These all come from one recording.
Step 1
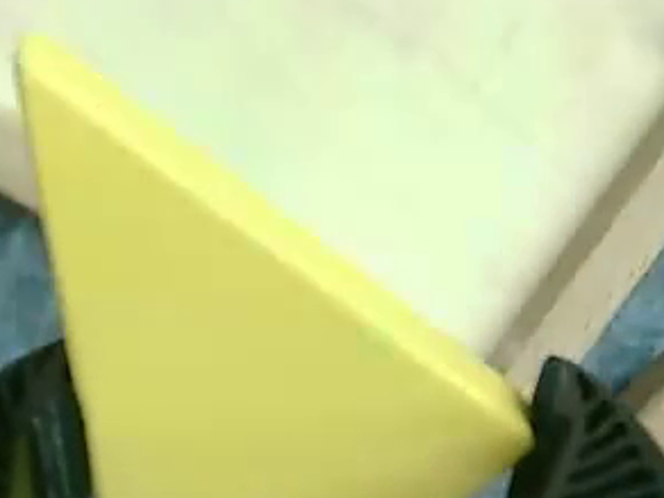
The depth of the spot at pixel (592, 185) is 170mm.
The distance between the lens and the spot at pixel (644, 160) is 165mm.
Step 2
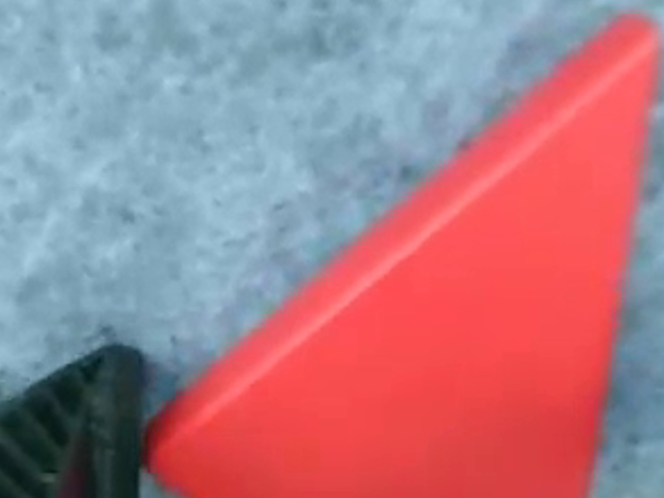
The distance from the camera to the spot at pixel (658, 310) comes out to 117mm.
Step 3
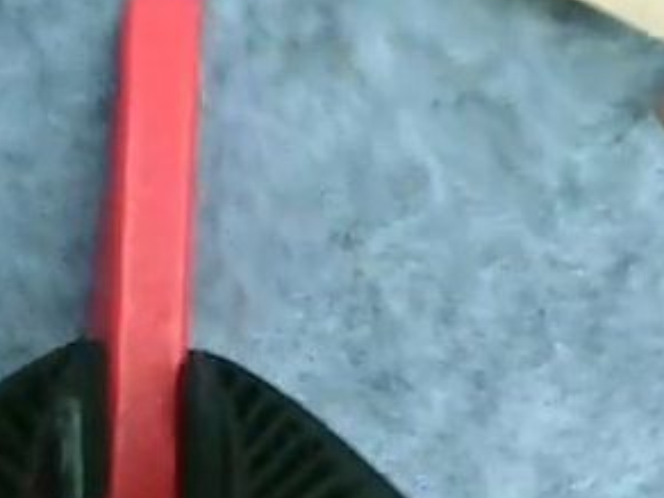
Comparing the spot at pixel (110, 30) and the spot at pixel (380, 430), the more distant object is the spot at pixel (380, 430).
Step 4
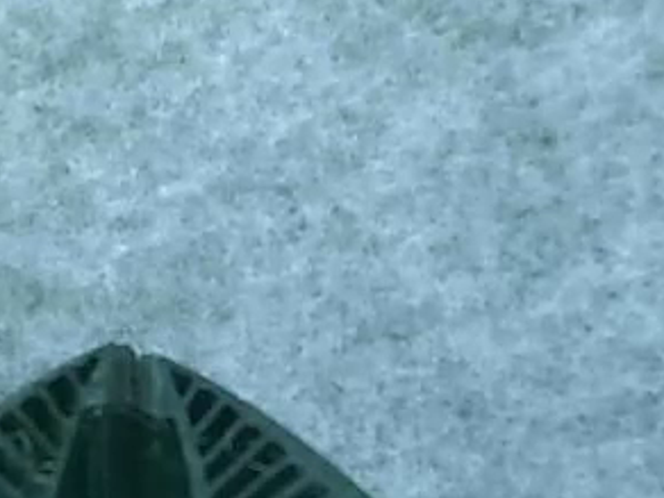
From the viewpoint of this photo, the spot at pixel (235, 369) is 151mm away.
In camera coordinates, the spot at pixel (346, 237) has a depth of 153mm.
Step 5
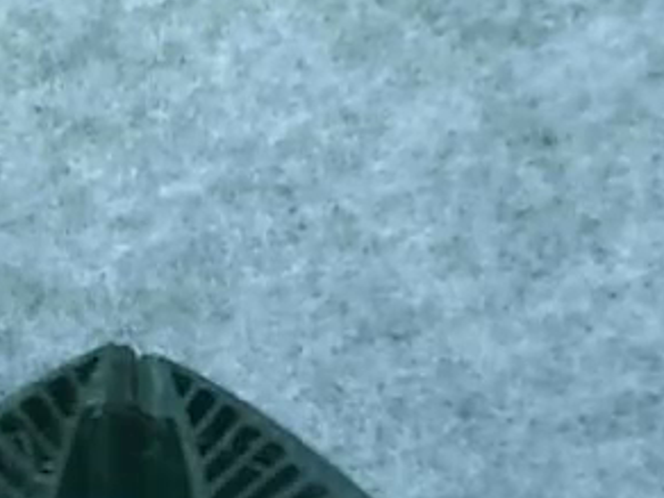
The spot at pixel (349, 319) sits 151mm from the camera.
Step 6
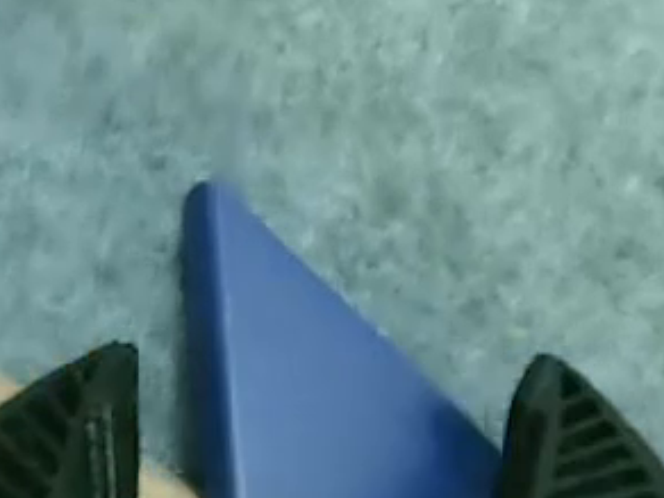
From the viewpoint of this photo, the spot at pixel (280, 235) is 135mm away.
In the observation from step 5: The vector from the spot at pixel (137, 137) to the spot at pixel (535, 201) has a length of 61mm.
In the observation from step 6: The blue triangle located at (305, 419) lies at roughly 122mm from the camera.
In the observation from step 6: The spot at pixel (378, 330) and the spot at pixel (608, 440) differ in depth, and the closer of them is the spot at pixel (608, 440).
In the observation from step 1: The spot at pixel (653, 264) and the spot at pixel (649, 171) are 22mm apart.
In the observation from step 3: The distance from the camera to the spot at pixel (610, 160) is 137mm.
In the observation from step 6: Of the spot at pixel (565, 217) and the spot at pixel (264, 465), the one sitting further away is the spot at pixel (565, 217).
